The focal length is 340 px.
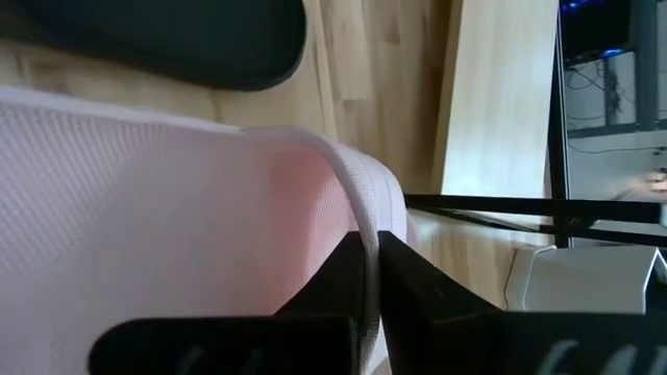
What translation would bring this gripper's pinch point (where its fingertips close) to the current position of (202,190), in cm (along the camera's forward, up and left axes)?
(4.7, 1.8, 7.4)

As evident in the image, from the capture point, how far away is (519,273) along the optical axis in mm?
471

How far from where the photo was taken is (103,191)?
14.0 centimetres

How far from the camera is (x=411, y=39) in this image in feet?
1.059

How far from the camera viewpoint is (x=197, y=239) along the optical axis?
0.156 metres

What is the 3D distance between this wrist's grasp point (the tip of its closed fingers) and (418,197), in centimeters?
19.6

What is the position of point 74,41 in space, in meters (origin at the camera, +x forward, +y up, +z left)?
(0.147, 0.065, 0.117)

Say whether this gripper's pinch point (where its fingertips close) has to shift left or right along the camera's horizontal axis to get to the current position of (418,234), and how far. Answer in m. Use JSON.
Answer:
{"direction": "right", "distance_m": 0.068}

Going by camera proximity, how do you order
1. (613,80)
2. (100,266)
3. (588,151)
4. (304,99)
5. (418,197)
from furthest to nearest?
(588,151)
(613,80)
(418,197)
(304,99)
(100,266)

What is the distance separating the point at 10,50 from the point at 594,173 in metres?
3.939

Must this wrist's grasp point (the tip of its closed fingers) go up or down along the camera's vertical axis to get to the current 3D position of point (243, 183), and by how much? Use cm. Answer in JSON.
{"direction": "up", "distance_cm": 2.1}

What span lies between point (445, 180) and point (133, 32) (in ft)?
0.776

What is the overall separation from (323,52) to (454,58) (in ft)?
0.389

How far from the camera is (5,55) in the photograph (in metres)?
0.153

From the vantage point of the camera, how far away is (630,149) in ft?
11.827

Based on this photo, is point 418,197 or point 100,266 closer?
point 100,266

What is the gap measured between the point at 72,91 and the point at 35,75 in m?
0.014

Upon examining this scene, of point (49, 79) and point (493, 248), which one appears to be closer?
point (49, 79)

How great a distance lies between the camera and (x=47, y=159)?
127 millimetres

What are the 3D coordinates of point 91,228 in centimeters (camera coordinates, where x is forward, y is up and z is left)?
(13.9, -1.7, 10.3)

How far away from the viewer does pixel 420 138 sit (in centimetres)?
33.4

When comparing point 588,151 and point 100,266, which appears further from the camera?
point 588,151

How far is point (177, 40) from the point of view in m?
0.169

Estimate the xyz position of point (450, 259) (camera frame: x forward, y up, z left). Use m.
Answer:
(0.370, -0.078, -0.123)

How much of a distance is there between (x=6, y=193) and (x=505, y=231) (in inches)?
18.79

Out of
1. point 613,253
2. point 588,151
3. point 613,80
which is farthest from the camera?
point 588,151

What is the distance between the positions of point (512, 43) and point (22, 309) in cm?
43.0
